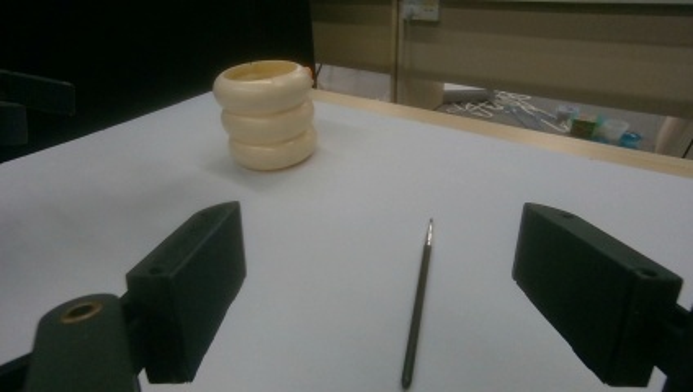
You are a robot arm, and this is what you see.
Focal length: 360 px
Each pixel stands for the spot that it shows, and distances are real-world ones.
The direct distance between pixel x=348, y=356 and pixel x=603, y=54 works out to 1.532 m.
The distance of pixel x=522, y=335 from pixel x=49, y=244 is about 0.378 m.
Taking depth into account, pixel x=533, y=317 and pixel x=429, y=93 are 1.941 m apart.
